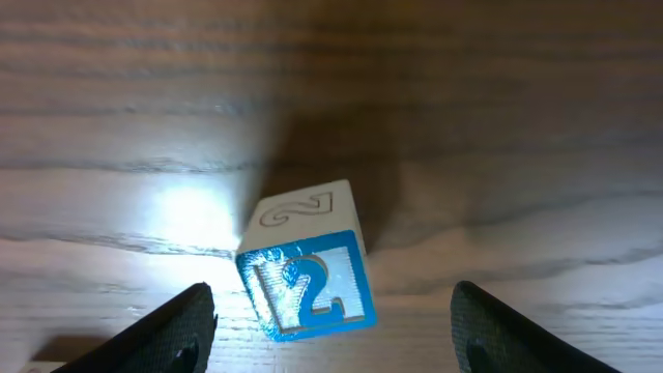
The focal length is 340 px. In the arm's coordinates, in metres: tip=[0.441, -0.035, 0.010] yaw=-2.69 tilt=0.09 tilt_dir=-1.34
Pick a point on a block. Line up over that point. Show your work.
Block: at (300, 253)
Spot straight below the gripper: (327, 308)
Gap right in the picture ≈ -0.007 m
Gap up in the picture ≈ 0.023 m
Picture right, in the arm's axes = (cos(yaw), sin(yaw)) = (cos(-2.69), sin(-2.69)) = (-0.900, -0.436)
Picture up, in the arm's axes = (-sin(yaw), cos(yaw)) = (0.436, -0.900)
Move = gap right × picture right + gap up × picture up = -0.007 × (-0.900, -0.436) + 0.023 × (0.436, -0.900) = (0.016, -0.018) m
Goal = tip + move = (0.441, -0.035) + (0.016, -0.018) = (0.457, -0.053) m
Distance to move = √(0.016² + (-0.018)²) = 0.024 m
Already lined up (within 0.02 m)? 0.024 ≥ 0.02, so no
